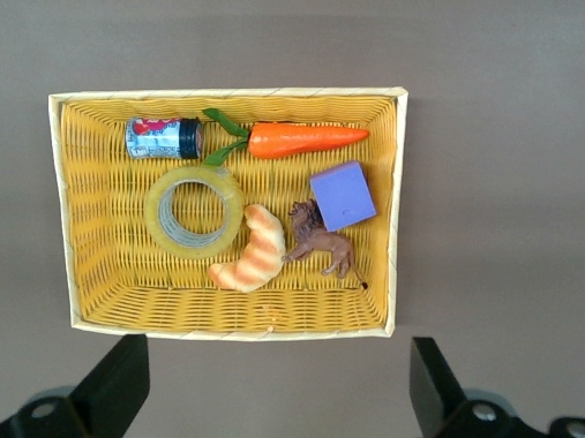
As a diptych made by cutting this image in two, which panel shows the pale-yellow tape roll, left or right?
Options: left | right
left
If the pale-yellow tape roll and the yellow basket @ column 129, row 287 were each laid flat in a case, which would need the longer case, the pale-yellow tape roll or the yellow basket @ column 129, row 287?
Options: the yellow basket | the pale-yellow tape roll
the yellow basket
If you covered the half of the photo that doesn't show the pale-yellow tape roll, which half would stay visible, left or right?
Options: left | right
left
